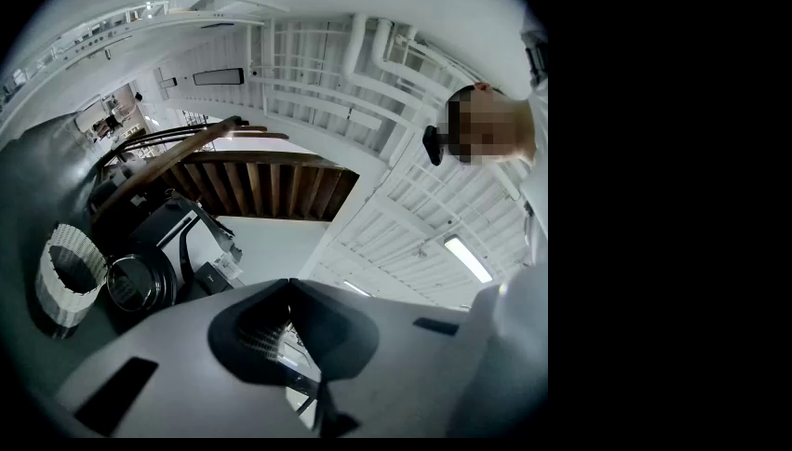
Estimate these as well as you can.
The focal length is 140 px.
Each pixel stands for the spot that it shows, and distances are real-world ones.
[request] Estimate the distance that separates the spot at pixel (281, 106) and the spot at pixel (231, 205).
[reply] About 176 centimeters
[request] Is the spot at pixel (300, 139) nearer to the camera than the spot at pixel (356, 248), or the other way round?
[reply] The spot at pixel (300, 139)
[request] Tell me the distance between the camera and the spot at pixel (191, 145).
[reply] About 152 centimeters
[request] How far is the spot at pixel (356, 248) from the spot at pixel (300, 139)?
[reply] About 249 centimeters
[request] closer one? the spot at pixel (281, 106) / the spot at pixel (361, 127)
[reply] The spot at pixel (361, 127)
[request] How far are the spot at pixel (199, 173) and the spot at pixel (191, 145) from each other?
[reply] About 40 centimeters
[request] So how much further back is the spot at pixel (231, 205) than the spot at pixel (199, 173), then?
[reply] About 64 centimeters
